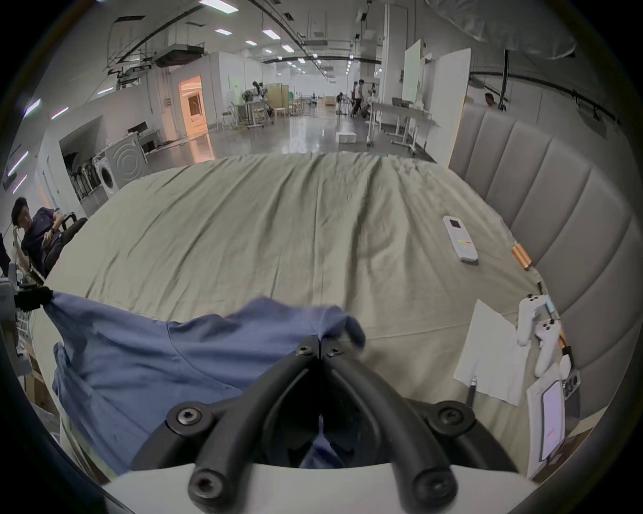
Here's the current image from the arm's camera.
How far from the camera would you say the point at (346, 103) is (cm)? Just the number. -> 503.7
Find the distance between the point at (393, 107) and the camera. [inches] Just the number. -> 86.4
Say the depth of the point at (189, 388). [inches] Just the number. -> 6.2
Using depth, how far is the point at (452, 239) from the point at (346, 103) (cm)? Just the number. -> 698.0
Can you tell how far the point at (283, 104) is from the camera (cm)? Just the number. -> 486.2
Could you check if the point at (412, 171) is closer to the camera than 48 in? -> Yes
